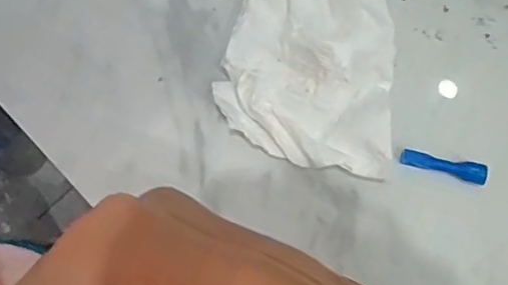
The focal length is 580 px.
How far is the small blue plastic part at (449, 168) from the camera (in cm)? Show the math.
Opposite edges: (400, 155), (487, 176)
True size ≈ 4.1 cm
Size in pixels = √((487 − 400)² + (176 − 155)²) = 89 px
Depth = focal length × true size / size in pixels = 580 × 4.1 / 89 = 26.7 cm
